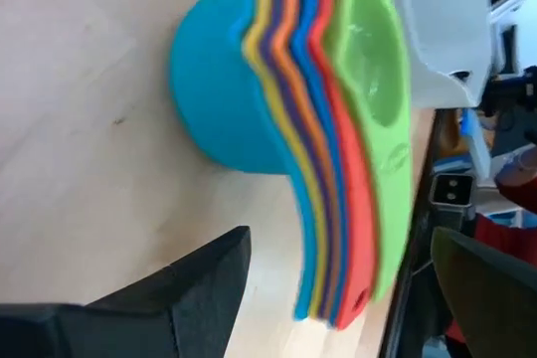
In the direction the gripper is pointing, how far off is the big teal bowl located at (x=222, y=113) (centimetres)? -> That'd be 1.8 centimetres.
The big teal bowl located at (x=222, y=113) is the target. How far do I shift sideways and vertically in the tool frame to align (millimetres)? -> It's 41 millimetres left and 39 millimetres up in the gripper's frame.
